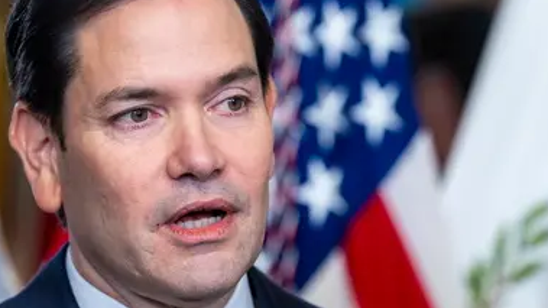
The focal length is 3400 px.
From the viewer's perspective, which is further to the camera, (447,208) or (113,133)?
(447,208)

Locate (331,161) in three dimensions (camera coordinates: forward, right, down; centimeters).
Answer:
(754, 13, 2)

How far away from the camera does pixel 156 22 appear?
4.14m

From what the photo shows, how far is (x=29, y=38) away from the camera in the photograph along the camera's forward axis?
14.4ft

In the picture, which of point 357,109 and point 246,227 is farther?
point 357,109

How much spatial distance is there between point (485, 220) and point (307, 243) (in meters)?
0.43

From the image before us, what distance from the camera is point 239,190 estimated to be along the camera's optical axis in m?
4.12

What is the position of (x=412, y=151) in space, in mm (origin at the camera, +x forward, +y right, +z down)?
(7626, 311, -6)

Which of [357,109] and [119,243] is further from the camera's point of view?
[357,109]

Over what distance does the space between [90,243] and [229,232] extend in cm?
25

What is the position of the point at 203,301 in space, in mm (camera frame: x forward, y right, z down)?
(4283, -89, 186)

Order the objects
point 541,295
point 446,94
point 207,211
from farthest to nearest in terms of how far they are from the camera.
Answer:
point 446,94 > point 541,295 > point 207,211

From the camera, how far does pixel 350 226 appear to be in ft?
24.8

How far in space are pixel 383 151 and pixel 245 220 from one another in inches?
136

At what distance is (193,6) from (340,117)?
10.9ft

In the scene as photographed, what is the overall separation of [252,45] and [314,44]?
3.20 metres

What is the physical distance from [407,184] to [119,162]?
351cm

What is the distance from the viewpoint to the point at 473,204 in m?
7.68

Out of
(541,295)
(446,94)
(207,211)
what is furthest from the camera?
(446,94)

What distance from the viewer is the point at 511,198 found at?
7.50 meters

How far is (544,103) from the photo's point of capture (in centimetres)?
755

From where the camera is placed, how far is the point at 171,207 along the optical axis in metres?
4.08

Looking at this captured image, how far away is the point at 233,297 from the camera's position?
14.7 ft
